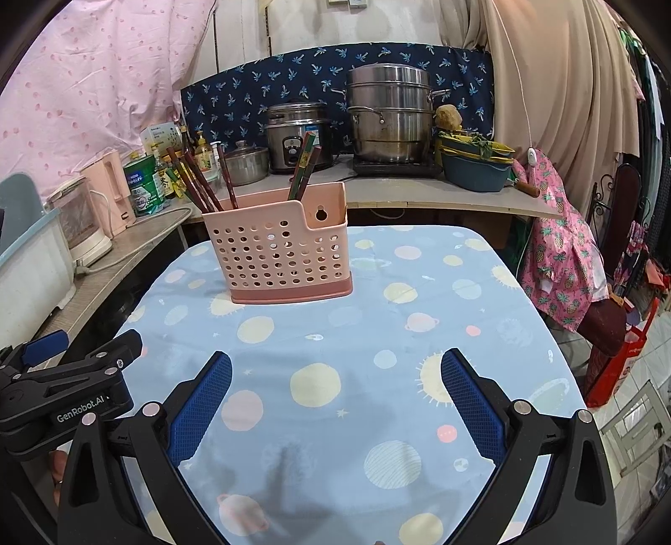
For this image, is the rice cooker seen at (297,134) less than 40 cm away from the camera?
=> no
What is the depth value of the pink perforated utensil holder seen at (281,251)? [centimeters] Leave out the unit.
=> 32
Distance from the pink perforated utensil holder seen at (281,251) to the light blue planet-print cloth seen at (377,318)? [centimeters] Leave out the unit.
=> 15
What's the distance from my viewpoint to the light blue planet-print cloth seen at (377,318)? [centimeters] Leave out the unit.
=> 32
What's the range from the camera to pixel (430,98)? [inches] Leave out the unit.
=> 24
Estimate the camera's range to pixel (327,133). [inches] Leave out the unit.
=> 32
